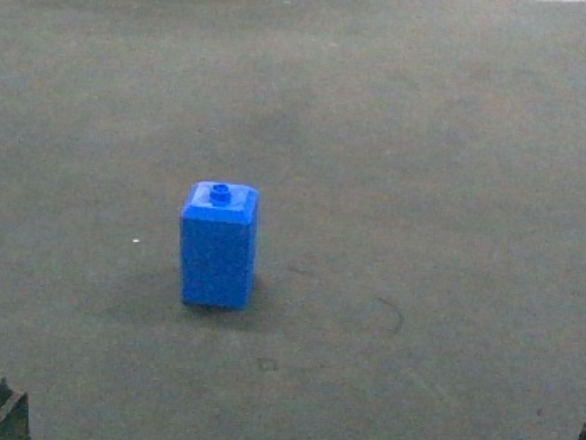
Along the camera's viewing axis, the spot at (568,93) is 92.7 cm out.
Comparing the spot at (496,289) and the spot at (256,73), the more distant object is the spot at (256,73).
The depth of the spot at (487,319) exceeds that of the spot at (469,392) by 6.3 cm.
